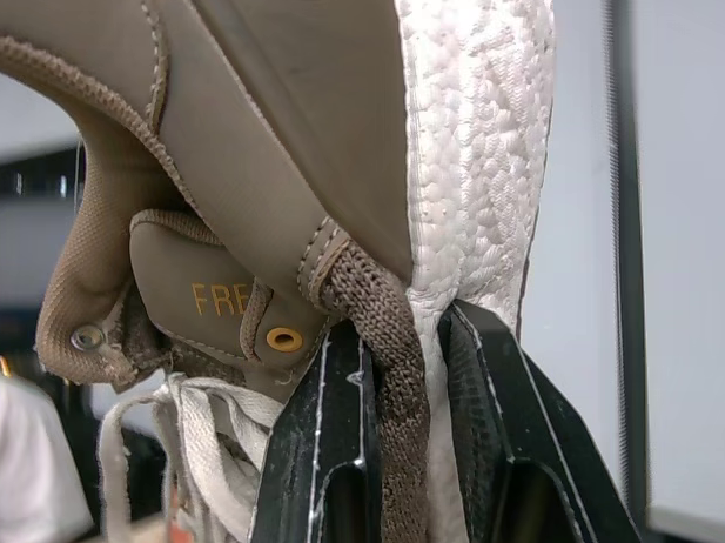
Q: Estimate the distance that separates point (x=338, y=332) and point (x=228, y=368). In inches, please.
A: 1.9 inches
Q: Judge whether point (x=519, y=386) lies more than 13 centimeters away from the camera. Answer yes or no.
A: No
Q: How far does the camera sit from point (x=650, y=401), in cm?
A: I'd estimate 61.5 centimeters.
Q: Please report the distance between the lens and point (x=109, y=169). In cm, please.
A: Point (x=109, y=169) sits about 9.3 centimeters away.
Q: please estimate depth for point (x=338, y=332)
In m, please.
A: Around 0.078 meters.
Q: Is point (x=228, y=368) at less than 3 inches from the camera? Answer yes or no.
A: No
